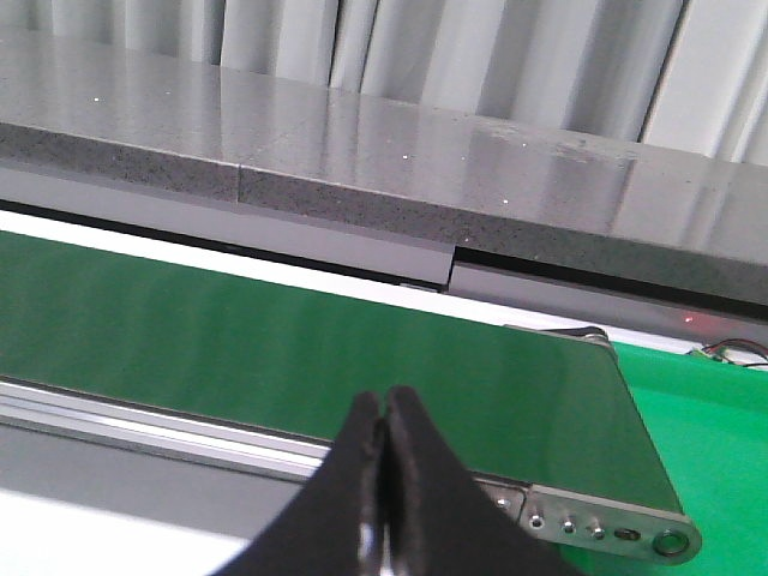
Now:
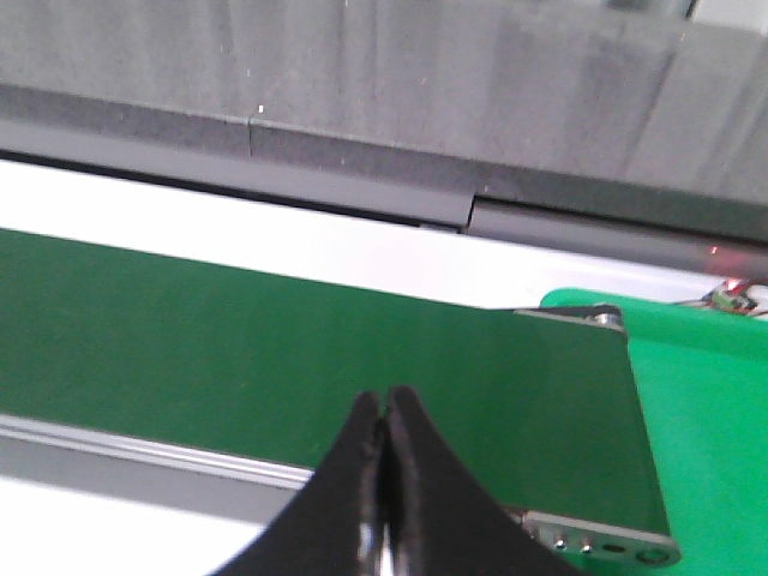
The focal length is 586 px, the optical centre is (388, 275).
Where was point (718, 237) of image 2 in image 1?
[691, 299]
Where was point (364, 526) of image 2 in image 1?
on the gripper
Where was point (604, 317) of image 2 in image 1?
[591, 336]
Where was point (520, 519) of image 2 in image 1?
[522, 495]
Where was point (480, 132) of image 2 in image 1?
[460, 192]
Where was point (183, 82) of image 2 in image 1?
[177, 137]
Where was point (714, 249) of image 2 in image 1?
[690, 308]
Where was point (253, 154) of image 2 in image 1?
[241, 200]
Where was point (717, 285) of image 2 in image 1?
[695, 345]
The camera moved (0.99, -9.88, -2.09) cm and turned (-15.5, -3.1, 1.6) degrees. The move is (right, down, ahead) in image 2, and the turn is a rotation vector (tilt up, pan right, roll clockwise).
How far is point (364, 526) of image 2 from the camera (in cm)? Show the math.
Match in image 1: it moves with the camera, so can't triangulate
Estimated depth: about 7.0 cm
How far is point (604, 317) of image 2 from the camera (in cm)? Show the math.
Match in image 1: (591, 336)
Lens distortion: small
With the camera's turn undone = (591, 336) rotated by (15.5, 3.1, -1.6) degrees = (629, 170)
Parallax in y = 170 - 317 = -147 px
Pixels from centre = 170 - 275 = -105 px
Depth = (focal length * move down - pixels from centre * move ahead) / parallax = (586 * (-9.88) - (-105) * (-2.09)) / (-147) = (-5789.68 - 219.45) / (-147) = -6009.13 / (-147) = 40.9 cm
